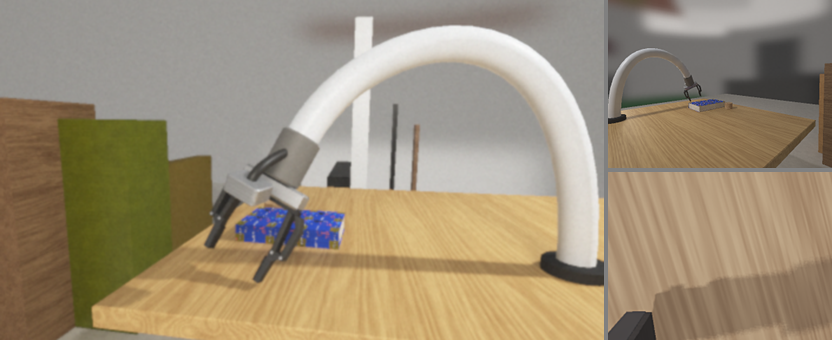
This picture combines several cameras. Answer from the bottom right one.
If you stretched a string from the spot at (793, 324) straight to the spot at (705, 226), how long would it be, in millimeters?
66 mm

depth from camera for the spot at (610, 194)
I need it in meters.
0.127 m

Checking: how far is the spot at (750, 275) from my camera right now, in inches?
5.6 in

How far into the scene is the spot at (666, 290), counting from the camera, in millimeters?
133 mm

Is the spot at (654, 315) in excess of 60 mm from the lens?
yes

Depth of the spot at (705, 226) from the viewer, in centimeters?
13.7 cm

